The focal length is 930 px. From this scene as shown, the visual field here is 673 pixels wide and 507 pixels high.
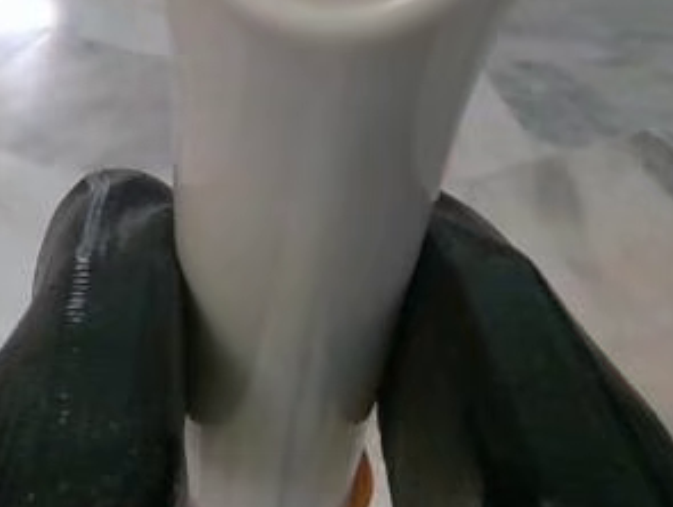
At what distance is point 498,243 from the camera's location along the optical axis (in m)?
0.092

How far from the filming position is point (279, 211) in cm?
6.9

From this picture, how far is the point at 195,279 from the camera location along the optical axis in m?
0.077

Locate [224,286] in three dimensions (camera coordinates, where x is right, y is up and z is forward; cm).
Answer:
(-0.9, -0.3, 7.6)

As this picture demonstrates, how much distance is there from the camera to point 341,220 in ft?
0.231

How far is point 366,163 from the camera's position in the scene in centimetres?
6.8

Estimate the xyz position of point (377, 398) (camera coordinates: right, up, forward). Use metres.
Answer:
(0.004, -0.014, 0.098)

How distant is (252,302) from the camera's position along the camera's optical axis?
0.250ft

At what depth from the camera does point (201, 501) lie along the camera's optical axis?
0.096 meters

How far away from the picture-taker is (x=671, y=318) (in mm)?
1114

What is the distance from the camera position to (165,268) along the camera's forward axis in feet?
0.245
